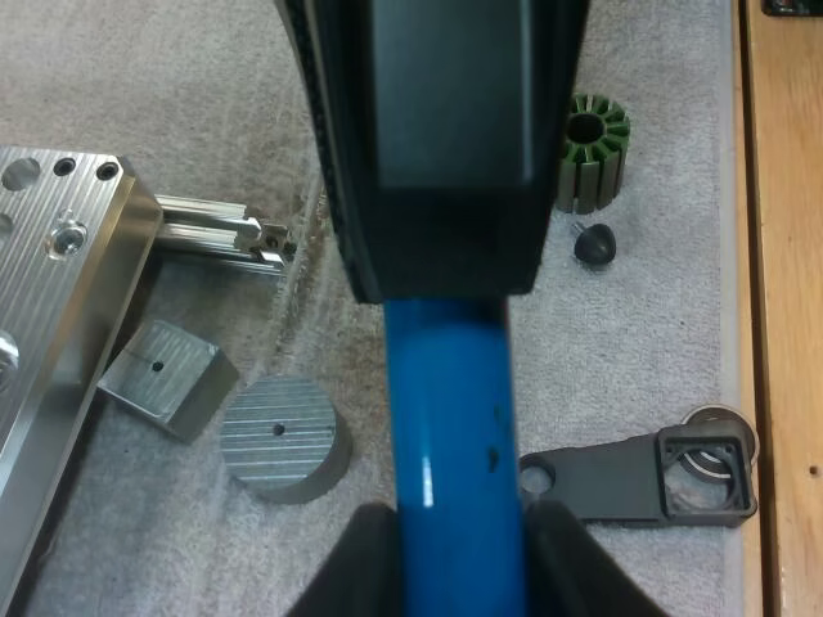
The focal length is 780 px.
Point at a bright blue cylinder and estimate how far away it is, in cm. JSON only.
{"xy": [446, 346], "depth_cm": 10.7}
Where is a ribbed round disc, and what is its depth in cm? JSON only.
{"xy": [284, 436], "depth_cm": 32.0}
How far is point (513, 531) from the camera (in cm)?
11.0
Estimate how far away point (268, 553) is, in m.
0.328
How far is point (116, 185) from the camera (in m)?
0.350
